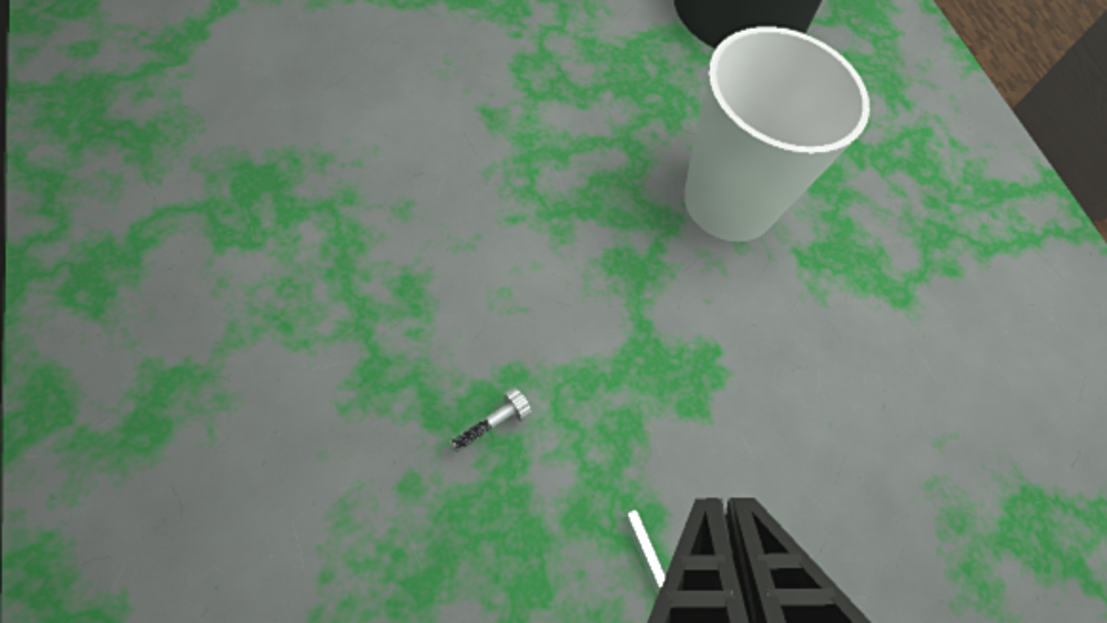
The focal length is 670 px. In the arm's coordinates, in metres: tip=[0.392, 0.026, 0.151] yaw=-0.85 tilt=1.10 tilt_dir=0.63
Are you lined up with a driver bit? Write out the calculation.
Driver bit: pixel (646, 549)
Going straight down, the gripper lands at: (572, 615)
Offset right in the image ≈ 0.030 m
Offset up in the image ≈ 0.025 m
Image right, in the arm's axes = (cos(yaw), sin(yaw)) = (cos(-0.85), sin(-0.85)) = (0.660, -0.751)
Image up, in the arm's axes = (-sin(yaw), cos(yaw)) = (0.751, 0.660)
Move = offset right × image right + offset up × image up = 0.030 × (0.660, -0.751) + 0.025 × (0.751, 0.660) = (0.039, -0.006) m
New position = tip + move = (0.392, 0.026) + (0.039, -0.006) = (0.431, 0.020) m
Length of the move = √(0.039² + (-0.006)²) = 0.039 m
Lined up (within 0.02 m)? 0.039 ≥ 0.02, so no
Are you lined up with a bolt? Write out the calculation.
Bolt: pixel (496, 418)
Going straight down, the gripper lands at: (572, 615)
Offset right in the image ≈ -0.035 m
Offset up in the image ≈ 0.080 m
Image right, in the arm's axes = (cos(yaw), sin(yaw)) = (cos(-0.85), sin(-0.85)) = (0.660, -0.751)
Image up, in the arm's axes = (-sin(yaw), cos(yaw)) = (0.751, 0.660)
Move = offset right × image right + offset up × image up = -0.035 × (0.660, -0.751) + 0.080 × (0.751, 0.660) = (0.037, 0.079) m
New position = tip + move = (0.392, 0.026) + (0.037, 0.079) = (0.429, 0.105) m
Length of the move = √(0.037² + 0.079²) = 0.087 m
Lined up (within 0.02 m)? 0.087 ≥ 0.02, so no
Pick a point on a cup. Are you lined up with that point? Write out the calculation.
Cup: pixel (779, 105)
Going straight down, the gripper lands at: (572, 615)
Offset right in the image ≈ 0.102 m
Offset up in the image ≈ 0.243 m
Image right, in the arm's axes = (cos(yaw), sin(yaw)) = (cos(-0.85), sin(-0.85)) = (0.660, -0.751)
Image up, in the arm's axes = (-sin(yaw), cos(yaw)) = (0.751, 0.660)
Move = offset right × image right + offset up × image up = 0.102 × (0.660, -0.751) + 0.243 × (0.751, 0.660) = (0.250, 0.084) m
New position = tip + move = (0.392, 0.026) + (0.250, 0.084) = (0.642, 0.110) m
Length of the move = √(0.250² + 0.084²) = 0.264 m
Lined up (within 0.02 m)? 0.264 ≥ 0.02, so no
